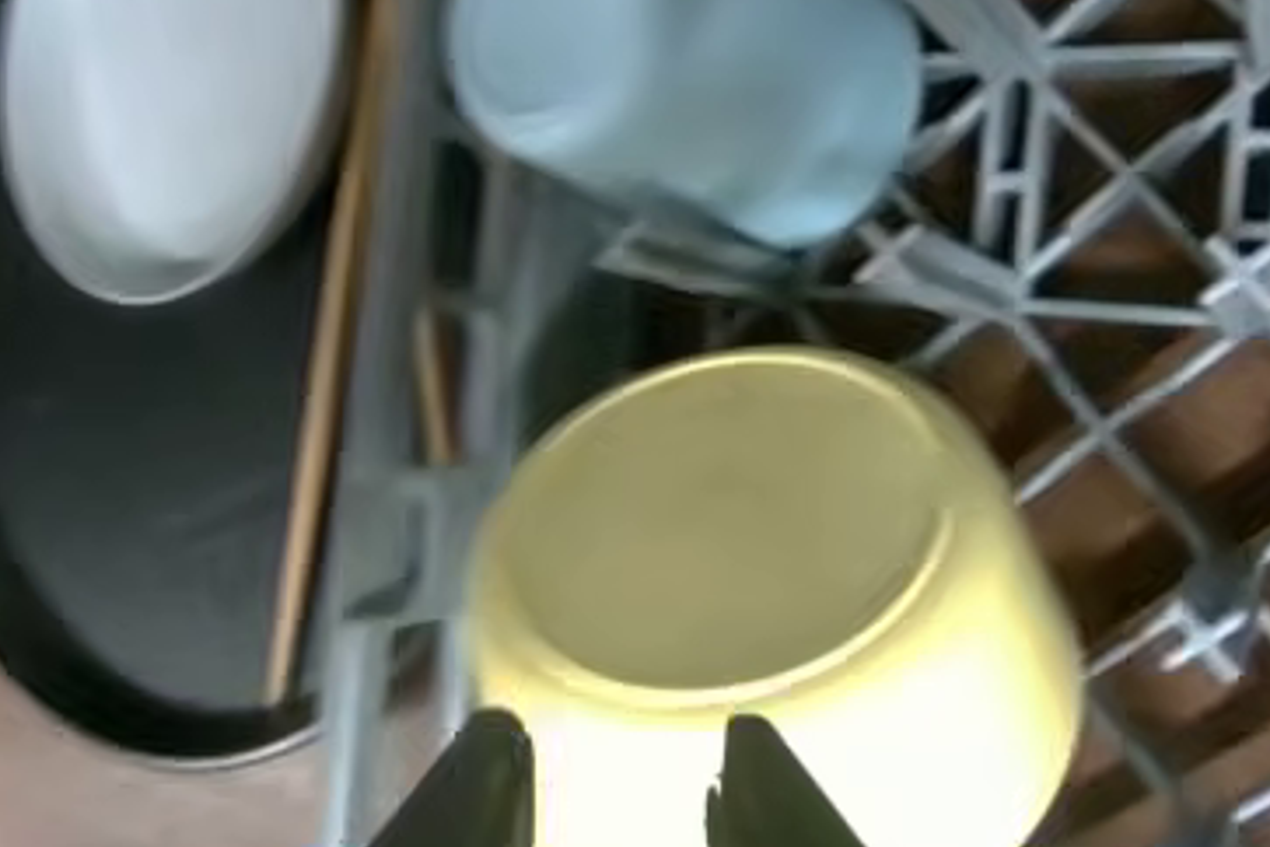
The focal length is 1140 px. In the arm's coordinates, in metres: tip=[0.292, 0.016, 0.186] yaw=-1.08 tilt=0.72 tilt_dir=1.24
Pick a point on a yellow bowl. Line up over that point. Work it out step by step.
Yellow bowl: at (764, 614)
Spot straight below the gripper: (932, 611)
Offset right in the picture: about -0.026 m
Offset up in the picture: about -0.002 m
Picture right, in the arm's axes = (cos(yaw), sin(yaw)) = (cos(-1.08), sin(-1.08)) = (0.471, -0.882)
Picture up, in the arm's axes = (-sin(yaw), cos(yaw)) = (0.882, 0.471)
Move = offset right * picture right + offset up * picture up = -0.026 * (0.471, -0.882) + (-0.002) * (0.882, 0.471) = (-0.014, 0.022) m
Target = tip + move = (0.292, 0.016) + (-0.014, 0.022) = (0.278, 0.038) m
Length of the move = sqrt((-0.014)^2 + 0.022^2) = 0.026 m
Lined up before the move (within 0.02 m)? 0.026 >= 0.02, so no
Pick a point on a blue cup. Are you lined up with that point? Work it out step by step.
Blue cup: at (676, 47)
Spot straight below the gripper: (932, 611)
Offset right in the picture: about -0.044 m
Offset up in the picture: about 0.097 m
Picture right, in the arm's axes = (cos(yaw), sin(yaw)) = (cos(-1.08), sin(-1.08)) = (0.471, -0.882)
Picture up, in the arm's axes = (-sin(yaw), cos(yaw)) = (0.882, 0.471)
Move = offset right * picture right + offset up * picture up = -0.044 * (0.471, -0.882) + 0.097 * (0.882, 0.471) = (0.065, 0.084) m
Target = tip + move = (0.292, 0.016) + (0.065, 0.084) = (0.357, 0.100) m
Length of the move = sqrt(0.065^2 + 0.084^2) = 0.106 m
Lined up (within 0.02 m)? 0.106 >= 0.02, so no
